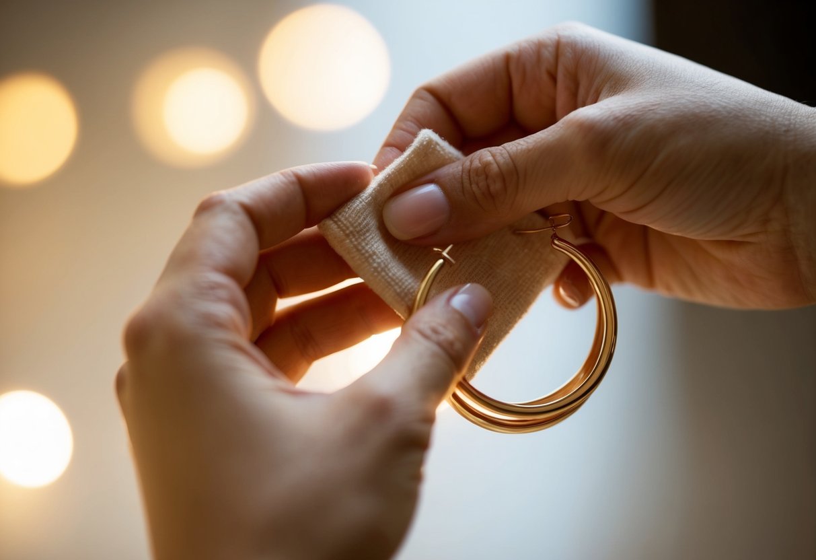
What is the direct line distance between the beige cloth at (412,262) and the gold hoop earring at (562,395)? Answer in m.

~0.064 m

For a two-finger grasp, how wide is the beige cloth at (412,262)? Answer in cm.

~5.5 cm

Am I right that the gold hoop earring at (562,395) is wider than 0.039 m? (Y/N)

Y

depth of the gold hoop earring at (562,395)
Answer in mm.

~235 mm

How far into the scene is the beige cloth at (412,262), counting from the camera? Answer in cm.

~23.3 cm

